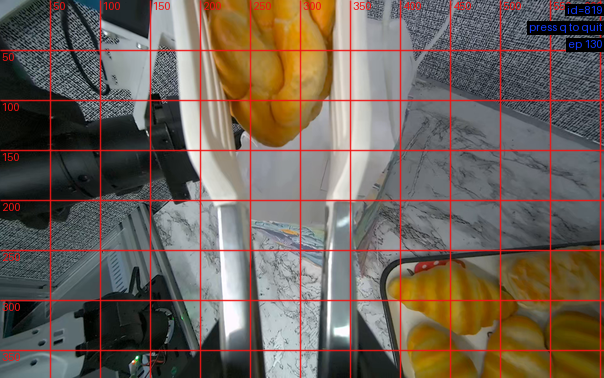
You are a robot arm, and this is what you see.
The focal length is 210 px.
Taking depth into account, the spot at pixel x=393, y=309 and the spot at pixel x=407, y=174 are 9.0 inches apart.
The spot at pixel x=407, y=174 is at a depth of 16.3 inches.
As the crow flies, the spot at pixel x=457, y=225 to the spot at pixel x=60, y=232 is 33.0 inches.
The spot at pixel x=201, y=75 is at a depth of 2.7 inches.
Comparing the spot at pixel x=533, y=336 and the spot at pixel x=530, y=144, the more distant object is the spot at pixel x=530, y=144.
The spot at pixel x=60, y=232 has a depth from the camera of 19.5 inches.
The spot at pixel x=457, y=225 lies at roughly 13.9 inches from the camera.
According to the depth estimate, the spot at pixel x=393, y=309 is 12.5 inches from the camera.
